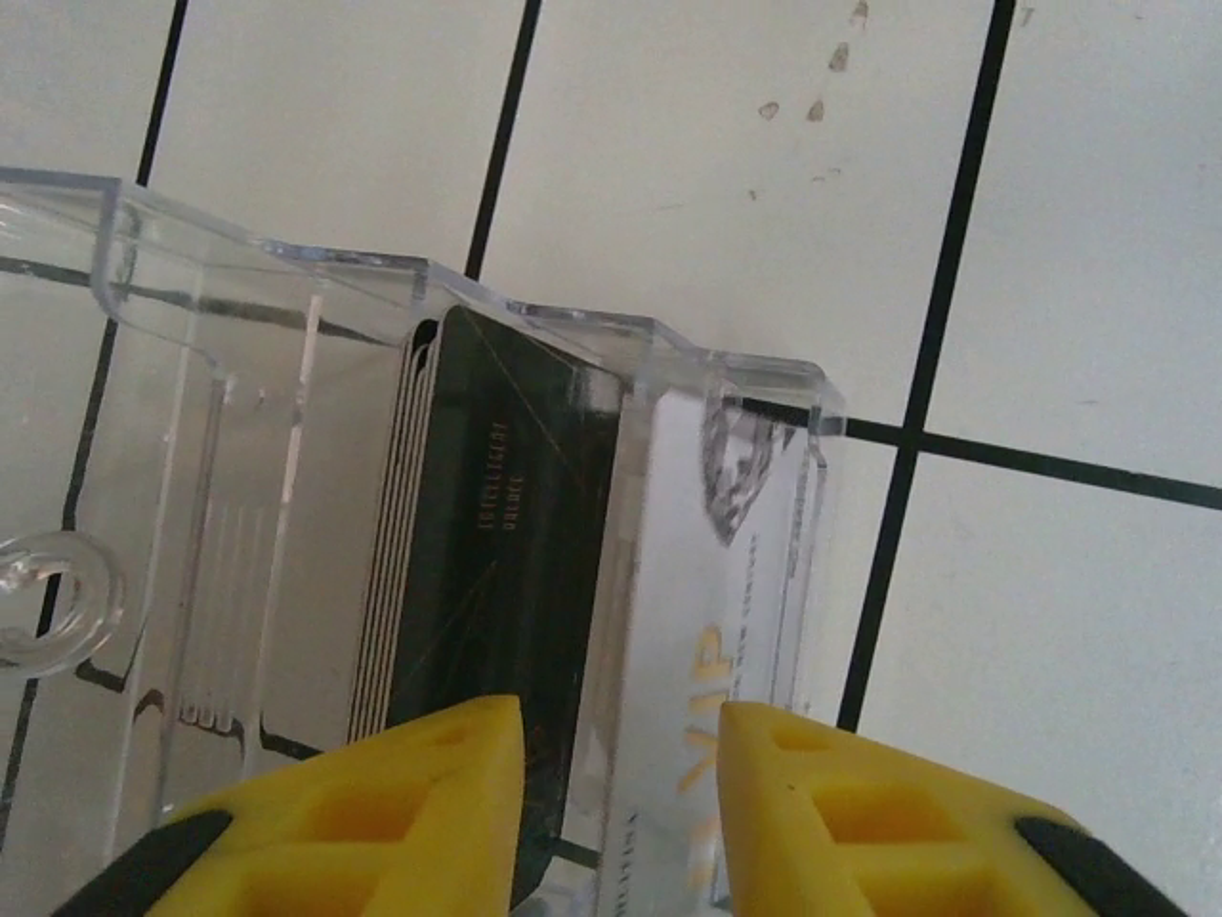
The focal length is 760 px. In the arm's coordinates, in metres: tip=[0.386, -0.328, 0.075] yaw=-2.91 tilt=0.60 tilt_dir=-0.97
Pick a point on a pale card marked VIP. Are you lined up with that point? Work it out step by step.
Pale card marked VIP: at (716, 574)
Spot straight below the gripper: (645, 707)
Error right in the image ≈ 0.008 m
Error up in the image ≈ 0.019 m
Image right, in the arm's axes = (cos(yaw), sin(yaw)) = (cos(-2.91), sin(-2.91)) = (-0.973, -0.230)
Image up, in the arm's axes = (-sin(yaw), cos(yaw)) = (0.230, -0.973)
Move = error right × image right + error up × image up = 0.008 × (-0.973, -0.230) + 0.019 × (0.230, -0.973) = (-0.003, -0.020) m
Goal = tip + move = (0.386, -0.328) + (-0.003, -0.020) = (0.383, -0.348) m
Distance to move = √((-0.003)² + (-0.020)²) = 0.02022 m
Lined up (within 0.02 m)? 0.02022 ≥ 0.02, so no
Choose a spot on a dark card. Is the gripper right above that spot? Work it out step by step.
Dark card: at (506, 554)
Spot straight below the gripper: (645, 707)
Error right in the image ≈ -0.018 m
Error up in the image ≈ 0.023 m
Image right, in the arm's axes = (cos(yaw), sin(yaw)) = (cos(-2.91), sin(-2.91)) = (-0.973, -0.230)
Image up, in the arm's axes = (-sin(yaw), cos(yaw)) = (0.230, -0.973)
Move = error right × image right + error up × image up = -0.018 × (-0.973, -0.230) + 0.023 × (0.230, -0.973) = (0.023, -0.018) m
Goal = tip + move = (0.386, -0.328) + (0.023, -0.018) = (0.409, -0.346) m
Distance to move = √(0.023² + (-0.018)²) = 0.029 m
Lined up (within 0.02 m)? 0.029 ≥ 0.02, so no
